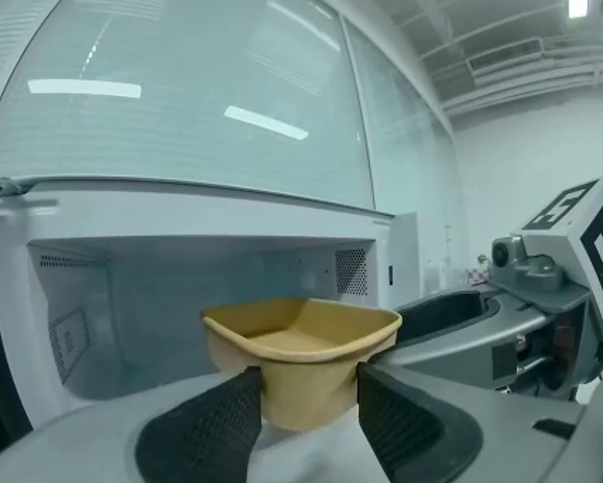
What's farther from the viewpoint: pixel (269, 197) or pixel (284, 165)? Pixel (284, 165)
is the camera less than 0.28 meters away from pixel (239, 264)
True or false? False
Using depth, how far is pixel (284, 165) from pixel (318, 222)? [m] About 0.430 meters
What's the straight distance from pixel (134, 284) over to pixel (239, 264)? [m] About 0.189 meters
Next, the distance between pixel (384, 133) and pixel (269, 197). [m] About 1.039 meters
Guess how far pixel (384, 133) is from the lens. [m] About 0.955 meters
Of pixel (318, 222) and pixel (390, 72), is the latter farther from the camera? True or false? True
